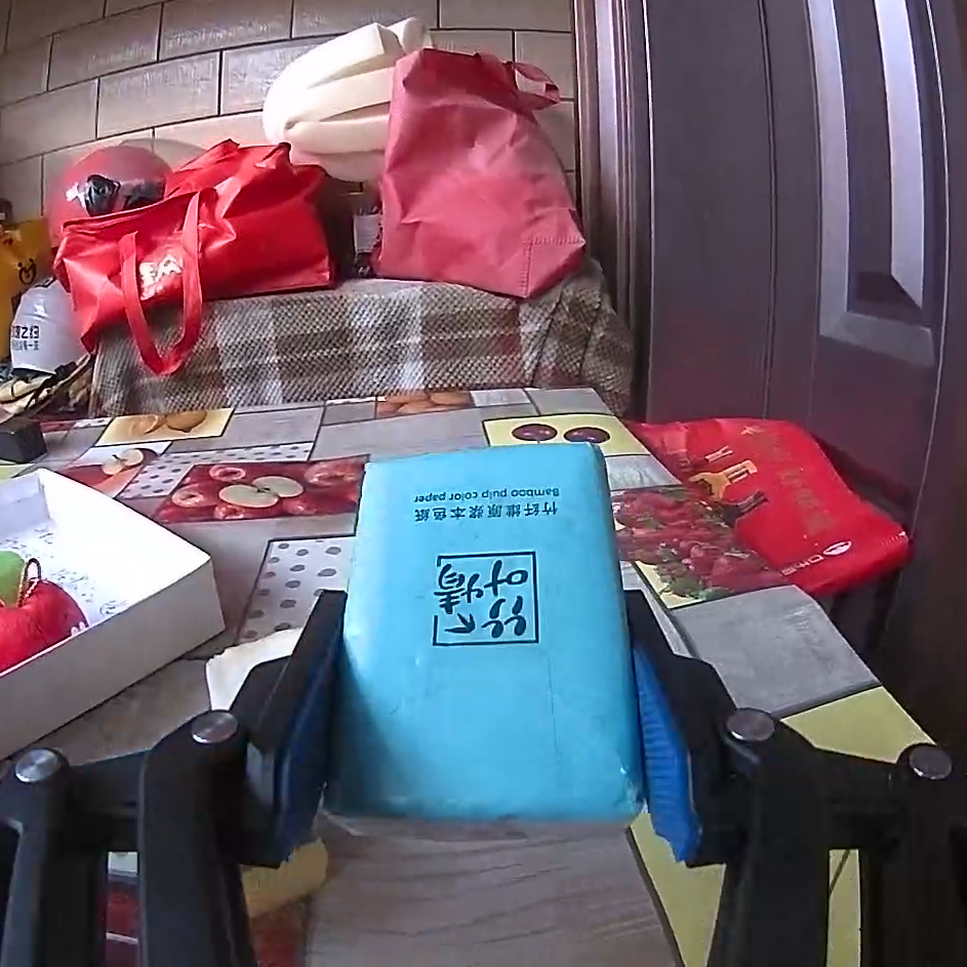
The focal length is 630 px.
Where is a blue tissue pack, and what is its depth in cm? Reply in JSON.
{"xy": [486, 697], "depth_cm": 9.3}
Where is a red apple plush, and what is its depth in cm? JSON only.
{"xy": [2, 633], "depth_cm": 20.6}
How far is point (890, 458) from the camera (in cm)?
53.9
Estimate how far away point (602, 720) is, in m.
0.088
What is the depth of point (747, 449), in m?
0.707
